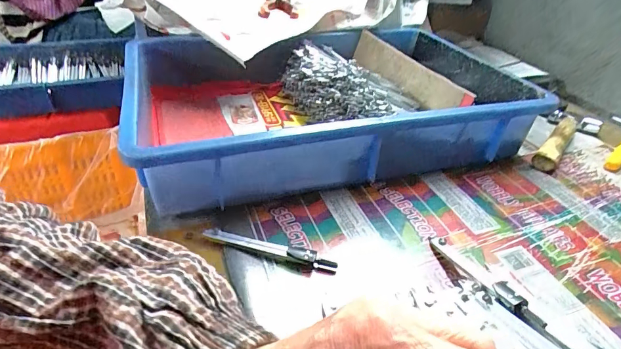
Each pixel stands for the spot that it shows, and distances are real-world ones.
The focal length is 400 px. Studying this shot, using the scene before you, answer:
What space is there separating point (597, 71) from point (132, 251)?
0.642 m

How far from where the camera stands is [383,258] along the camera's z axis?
329 mm

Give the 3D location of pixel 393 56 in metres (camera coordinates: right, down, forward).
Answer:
(0.109, -0.154, 0.521)

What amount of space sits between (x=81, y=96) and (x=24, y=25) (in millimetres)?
582

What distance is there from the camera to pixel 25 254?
0.198 m

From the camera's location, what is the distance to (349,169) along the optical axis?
38.7 cm

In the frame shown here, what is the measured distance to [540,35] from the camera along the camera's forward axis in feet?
2.075

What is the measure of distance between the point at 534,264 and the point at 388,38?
1.334ft

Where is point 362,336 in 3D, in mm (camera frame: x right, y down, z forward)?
(18, 57, 139)

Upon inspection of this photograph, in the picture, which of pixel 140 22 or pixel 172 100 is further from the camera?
pixel 140 22

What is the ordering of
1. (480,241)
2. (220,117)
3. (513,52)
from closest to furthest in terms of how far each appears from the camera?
(480,241)
(220,117)
(513,52)

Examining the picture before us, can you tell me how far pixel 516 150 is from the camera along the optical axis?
1.510 ft

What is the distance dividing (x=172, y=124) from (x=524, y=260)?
0.422 m

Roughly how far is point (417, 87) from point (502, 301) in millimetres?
264

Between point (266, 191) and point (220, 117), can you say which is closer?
point (266, 191)

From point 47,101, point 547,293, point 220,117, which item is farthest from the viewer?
point 47,101

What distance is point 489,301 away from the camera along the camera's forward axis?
0.272 metres

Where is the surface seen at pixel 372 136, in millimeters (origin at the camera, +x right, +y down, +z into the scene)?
(57, -34, 364)

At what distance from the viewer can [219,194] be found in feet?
1.169

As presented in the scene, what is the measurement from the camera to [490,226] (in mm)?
365

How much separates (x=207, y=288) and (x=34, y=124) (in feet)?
2.887

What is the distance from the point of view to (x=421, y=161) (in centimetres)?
41.2

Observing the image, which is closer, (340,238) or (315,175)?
(340,238)
